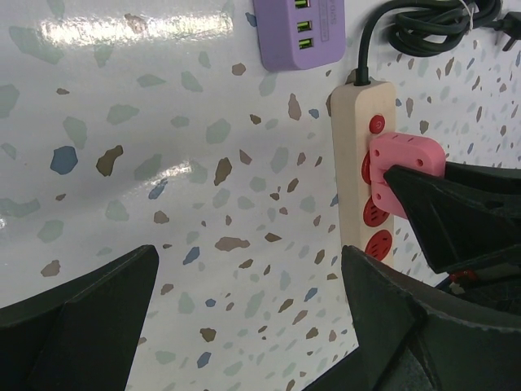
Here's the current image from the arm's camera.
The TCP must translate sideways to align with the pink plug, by four inches to the right.
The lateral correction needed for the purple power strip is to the right.
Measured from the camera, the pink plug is nine inches away.
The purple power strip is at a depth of seven inches.
